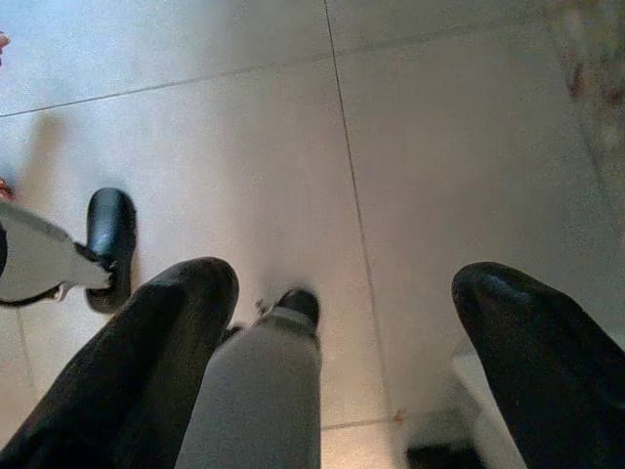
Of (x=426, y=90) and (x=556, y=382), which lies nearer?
(x=556, y=382)

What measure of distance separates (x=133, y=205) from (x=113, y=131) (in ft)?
0.39

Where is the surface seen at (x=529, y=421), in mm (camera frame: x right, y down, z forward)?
(40, 36, 74)

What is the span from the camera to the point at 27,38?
612mm

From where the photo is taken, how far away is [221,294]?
3.76 inches

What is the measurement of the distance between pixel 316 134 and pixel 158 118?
24.4cm

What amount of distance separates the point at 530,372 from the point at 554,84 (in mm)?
629

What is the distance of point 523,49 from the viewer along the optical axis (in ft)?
1.86

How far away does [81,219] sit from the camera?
62.1 cm

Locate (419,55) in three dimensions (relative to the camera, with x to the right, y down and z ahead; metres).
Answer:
(0.155, -0.254, 0.573)

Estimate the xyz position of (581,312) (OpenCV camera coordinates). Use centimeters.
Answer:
(4.8, 1.5, 7.1)

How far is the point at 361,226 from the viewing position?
1.945 feet

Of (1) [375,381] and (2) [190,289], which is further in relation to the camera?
(1) [375,381]

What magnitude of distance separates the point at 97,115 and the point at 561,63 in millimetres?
693

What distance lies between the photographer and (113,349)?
0.203 ft

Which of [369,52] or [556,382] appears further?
[369,52]

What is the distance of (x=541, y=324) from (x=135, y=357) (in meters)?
0.07

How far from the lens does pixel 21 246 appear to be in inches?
13.85

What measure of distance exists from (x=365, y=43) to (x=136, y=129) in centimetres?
36.9

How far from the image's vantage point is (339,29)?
1.888 feet

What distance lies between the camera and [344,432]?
23.83 inches
